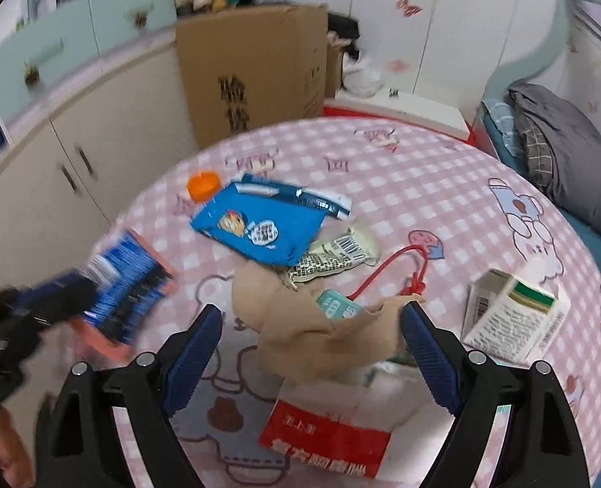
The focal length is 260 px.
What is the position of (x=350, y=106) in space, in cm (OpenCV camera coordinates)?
(21.8, -61.3, 102.1)

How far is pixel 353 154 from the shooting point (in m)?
0.246

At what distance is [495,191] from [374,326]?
23.0 cm

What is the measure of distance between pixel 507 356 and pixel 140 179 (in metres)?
0.992

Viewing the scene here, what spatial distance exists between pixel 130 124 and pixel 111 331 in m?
0.788

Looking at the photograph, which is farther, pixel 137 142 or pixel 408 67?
pixel 408 67

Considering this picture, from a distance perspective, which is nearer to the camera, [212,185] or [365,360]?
[365,360]

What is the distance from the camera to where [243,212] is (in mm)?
182

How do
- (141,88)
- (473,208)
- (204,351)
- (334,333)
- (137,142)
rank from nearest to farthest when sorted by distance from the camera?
(204,351) < (334,333) < (473,208) < (141,88) < (137,142)

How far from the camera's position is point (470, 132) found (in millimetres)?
1038

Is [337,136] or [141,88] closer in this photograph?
[337,136]

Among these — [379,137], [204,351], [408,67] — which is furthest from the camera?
[408,67]

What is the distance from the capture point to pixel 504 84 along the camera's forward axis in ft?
2.633

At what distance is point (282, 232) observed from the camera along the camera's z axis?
0.164 meters

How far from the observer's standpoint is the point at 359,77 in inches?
38.10

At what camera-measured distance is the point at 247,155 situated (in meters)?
0.247

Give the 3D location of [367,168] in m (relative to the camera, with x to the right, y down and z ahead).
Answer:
(0.064, -0.071, 0.233)

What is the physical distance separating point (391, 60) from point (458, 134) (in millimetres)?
521

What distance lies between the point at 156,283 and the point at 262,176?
0.389 feet

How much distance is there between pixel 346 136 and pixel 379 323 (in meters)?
0.220

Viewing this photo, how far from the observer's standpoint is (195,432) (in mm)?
109

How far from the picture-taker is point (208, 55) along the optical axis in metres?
0.625

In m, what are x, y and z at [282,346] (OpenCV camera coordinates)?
(-0.009, 0.048, 0.114)
